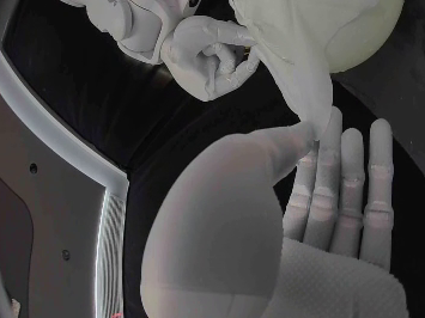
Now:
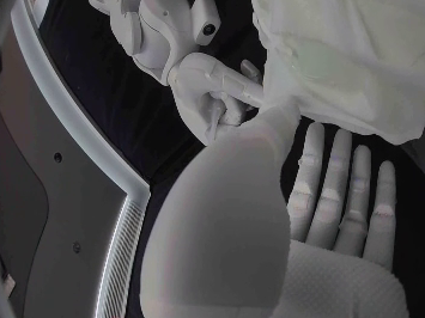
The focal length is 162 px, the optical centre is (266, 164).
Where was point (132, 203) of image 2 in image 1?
[112, 196]
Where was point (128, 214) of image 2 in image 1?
[110, 207]
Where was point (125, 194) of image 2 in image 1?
[103, 188]
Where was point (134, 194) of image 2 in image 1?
[113, 185]
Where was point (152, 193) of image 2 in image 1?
[130, 180]
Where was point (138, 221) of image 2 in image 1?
[120, 212]
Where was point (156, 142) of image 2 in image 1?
[128, 128]
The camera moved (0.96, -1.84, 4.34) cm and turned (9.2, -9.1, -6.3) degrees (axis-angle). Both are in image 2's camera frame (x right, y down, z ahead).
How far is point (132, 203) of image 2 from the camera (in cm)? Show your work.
Same point in image 1: (112, 196)
Lens distortion: too large to triangulate
Depth by eye ≈ 112.8 cm
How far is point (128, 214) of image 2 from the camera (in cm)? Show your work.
Same point in image 1: (110, 207)
Lens distortion: too large to triangulate
Depth by eye ≈ 106.9 cm
